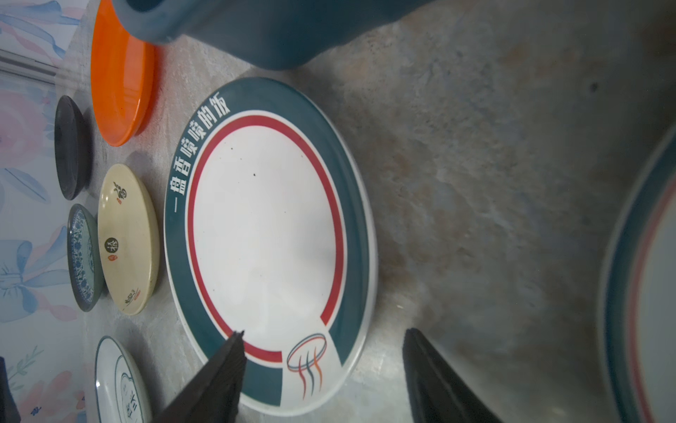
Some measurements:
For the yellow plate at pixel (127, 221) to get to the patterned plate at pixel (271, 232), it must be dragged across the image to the right.
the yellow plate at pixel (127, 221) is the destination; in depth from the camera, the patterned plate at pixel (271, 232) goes farther
